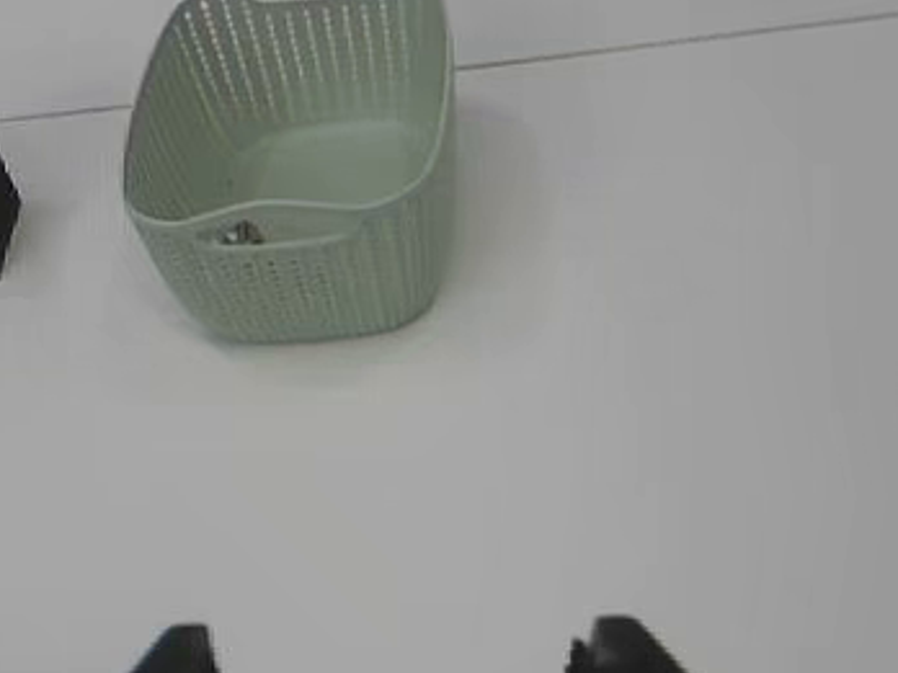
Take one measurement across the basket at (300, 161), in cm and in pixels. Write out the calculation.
True span ≈ 16.3 cm
Opposite edges: (125, 144), (453, 152)
Apparent span = sqrt((453 - 125)^2 + (152 - 144)^2) = 328 px
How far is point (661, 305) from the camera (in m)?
0.60
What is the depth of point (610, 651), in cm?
11.3
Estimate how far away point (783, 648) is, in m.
0.48
